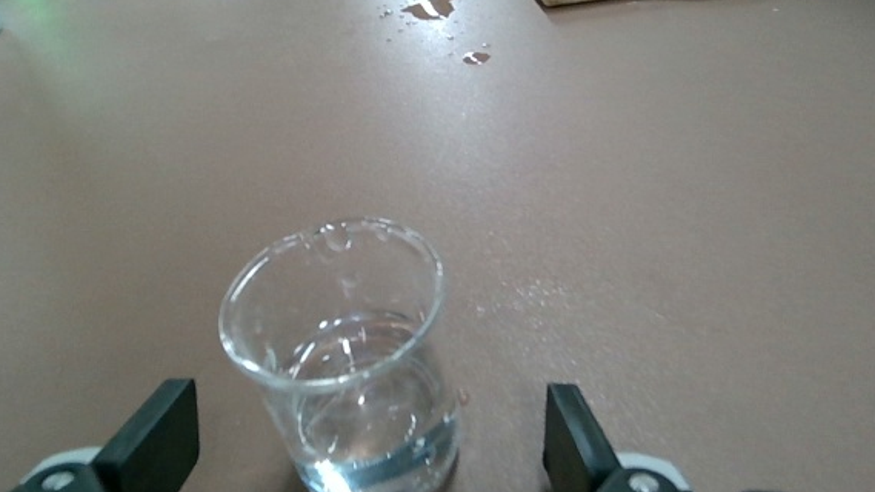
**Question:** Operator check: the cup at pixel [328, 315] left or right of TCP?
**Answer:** Left

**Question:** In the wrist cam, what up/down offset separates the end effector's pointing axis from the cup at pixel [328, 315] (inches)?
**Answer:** Up by 0.8 in

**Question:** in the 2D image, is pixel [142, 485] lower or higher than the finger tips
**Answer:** Lower

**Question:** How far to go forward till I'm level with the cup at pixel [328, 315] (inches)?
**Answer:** 0.4 in

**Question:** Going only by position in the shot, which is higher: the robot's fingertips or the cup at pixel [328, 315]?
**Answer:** The cup at pixel [328, 315]

